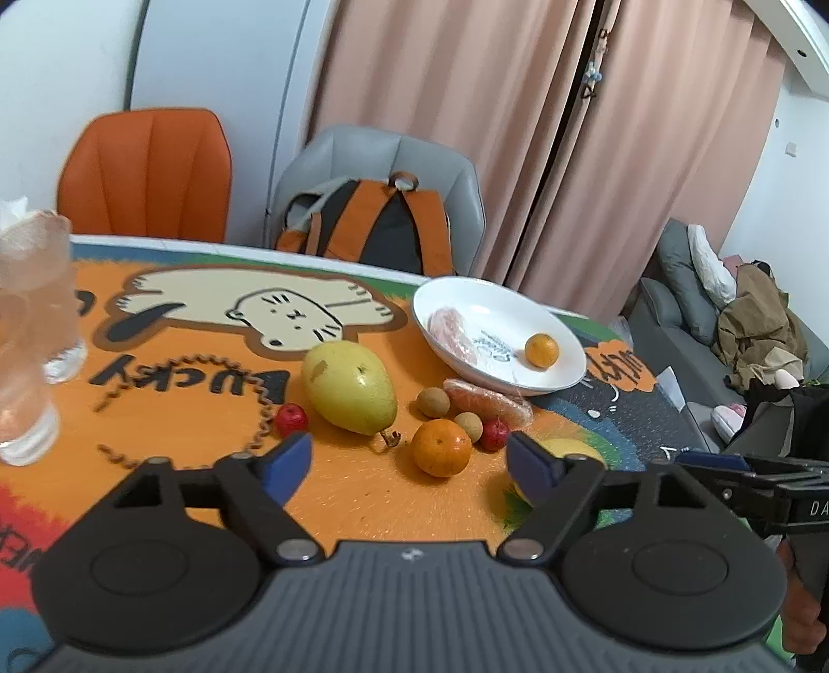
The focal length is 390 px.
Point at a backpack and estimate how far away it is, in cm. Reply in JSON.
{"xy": [373, 223], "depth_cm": 72.7}
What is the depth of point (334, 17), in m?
0.99
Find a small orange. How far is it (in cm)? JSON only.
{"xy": [542, 351], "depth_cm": 40.2}
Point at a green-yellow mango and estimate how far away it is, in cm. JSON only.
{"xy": [347, 386], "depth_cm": 25.7}
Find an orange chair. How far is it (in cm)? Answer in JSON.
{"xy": [148, 171], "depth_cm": 73.6}
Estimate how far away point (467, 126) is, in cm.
132.0
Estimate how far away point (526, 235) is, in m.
1.63
